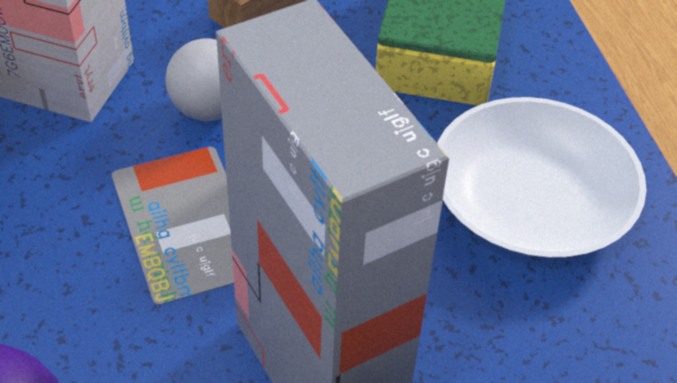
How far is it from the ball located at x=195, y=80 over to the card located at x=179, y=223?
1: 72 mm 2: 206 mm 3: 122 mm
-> 1
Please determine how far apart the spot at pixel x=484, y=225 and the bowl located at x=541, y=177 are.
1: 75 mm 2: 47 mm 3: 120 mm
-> 2
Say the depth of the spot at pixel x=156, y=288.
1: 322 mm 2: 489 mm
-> 2
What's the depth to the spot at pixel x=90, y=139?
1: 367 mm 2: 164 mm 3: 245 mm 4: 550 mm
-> 4
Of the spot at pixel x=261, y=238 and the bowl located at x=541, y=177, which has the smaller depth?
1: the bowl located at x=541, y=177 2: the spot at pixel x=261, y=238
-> 2
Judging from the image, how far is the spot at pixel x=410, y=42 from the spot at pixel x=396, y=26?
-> 14 mm
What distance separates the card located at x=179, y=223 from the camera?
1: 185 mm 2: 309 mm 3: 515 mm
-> 3
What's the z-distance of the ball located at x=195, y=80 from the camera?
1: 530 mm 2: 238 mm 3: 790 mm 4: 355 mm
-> 1
